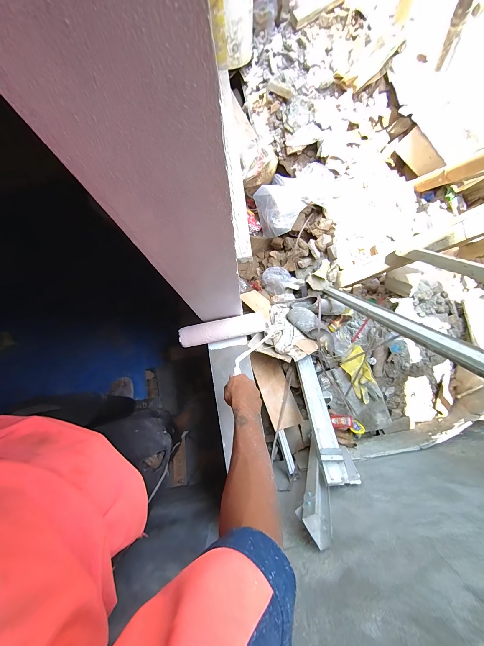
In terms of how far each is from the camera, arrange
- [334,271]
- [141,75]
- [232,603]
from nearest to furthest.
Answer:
1. [141,75]
2. [232,603]
3. [334,271]

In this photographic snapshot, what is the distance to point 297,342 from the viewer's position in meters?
1.24

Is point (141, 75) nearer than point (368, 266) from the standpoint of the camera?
Yes

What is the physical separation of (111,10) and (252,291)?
136.1cm

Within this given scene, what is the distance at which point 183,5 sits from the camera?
11.3 centimetres

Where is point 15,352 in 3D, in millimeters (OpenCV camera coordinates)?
(-1153, 148, 1315)

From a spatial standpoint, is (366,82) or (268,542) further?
(366,82)

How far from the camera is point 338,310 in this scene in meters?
1.29

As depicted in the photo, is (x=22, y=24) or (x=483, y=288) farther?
(x=483, y=288)

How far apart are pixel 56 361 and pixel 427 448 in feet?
5.90

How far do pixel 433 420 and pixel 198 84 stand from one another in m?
1.63

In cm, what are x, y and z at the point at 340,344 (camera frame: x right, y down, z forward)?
(49.4, 10.8, 130.4)

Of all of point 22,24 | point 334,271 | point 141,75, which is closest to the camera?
point 22,24

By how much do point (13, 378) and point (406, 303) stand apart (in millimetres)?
1948

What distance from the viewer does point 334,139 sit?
1.34m

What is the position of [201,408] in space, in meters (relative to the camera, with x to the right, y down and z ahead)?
(-0.197, 0.415, 1.263)

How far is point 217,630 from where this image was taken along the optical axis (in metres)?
0.16

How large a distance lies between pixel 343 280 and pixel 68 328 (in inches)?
58.87

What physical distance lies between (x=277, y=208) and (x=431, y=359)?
1082 mm

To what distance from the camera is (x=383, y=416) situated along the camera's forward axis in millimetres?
1317

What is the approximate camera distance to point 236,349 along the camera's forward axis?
75.7 centimetres

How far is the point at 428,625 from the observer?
423 millimetres

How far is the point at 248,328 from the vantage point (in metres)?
0.72
